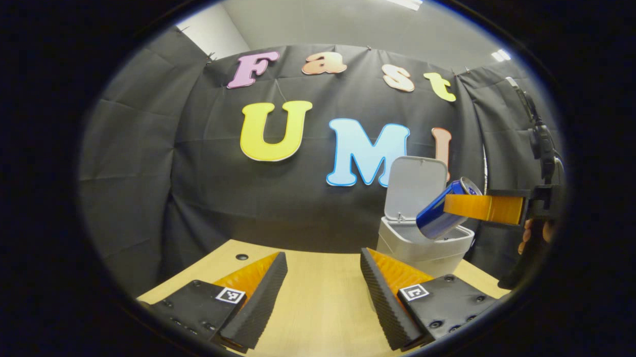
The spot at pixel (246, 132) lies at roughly 0.719 m from the camera.
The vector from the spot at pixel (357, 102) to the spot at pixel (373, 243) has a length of 0.814 m.
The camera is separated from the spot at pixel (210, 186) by 0.735 m.
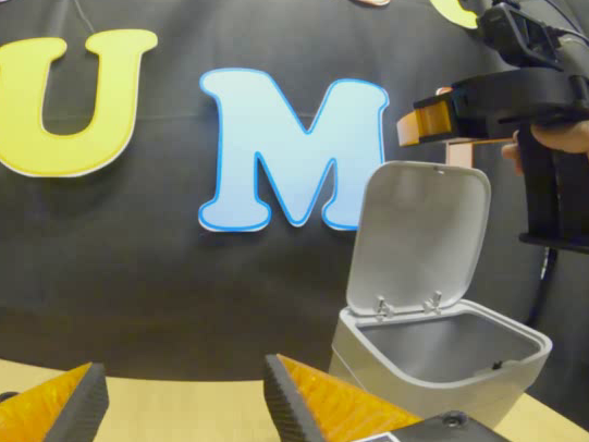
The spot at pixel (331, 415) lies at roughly 0.097 m from the camera.
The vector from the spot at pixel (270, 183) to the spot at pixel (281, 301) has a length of 0.270 m.
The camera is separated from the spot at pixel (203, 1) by 0.585 m.
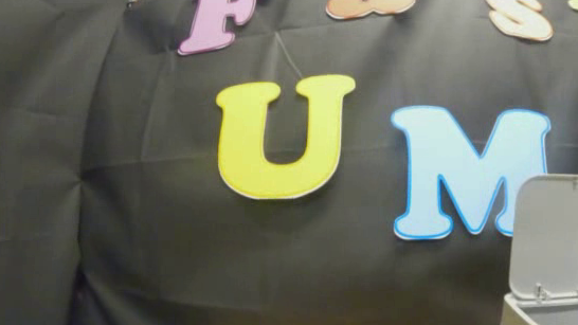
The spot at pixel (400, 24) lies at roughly 0.833 m from the camera.
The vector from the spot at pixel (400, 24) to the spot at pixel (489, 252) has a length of 0.716 m.
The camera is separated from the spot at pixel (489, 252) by 0.654 m.
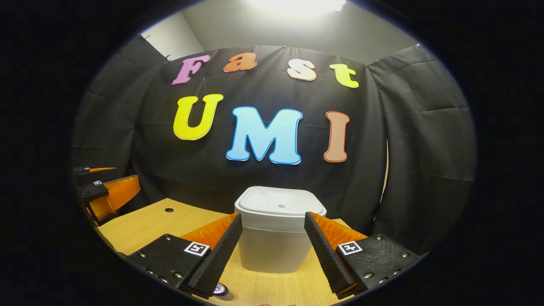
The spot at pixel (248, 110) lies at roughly 0.613 m from the camera.
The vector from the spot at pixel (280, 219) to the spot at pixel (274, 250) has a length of 0.110 m.
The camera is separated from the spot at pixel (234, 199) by 0.652 m.
